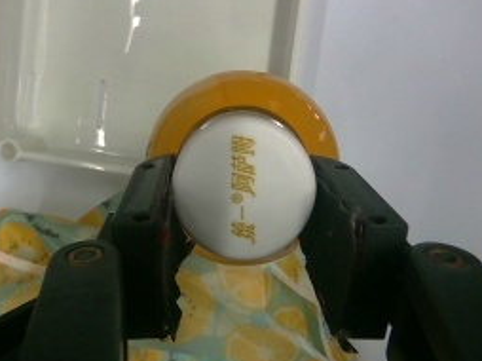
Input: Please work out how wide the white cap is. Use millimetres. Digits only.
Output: 32
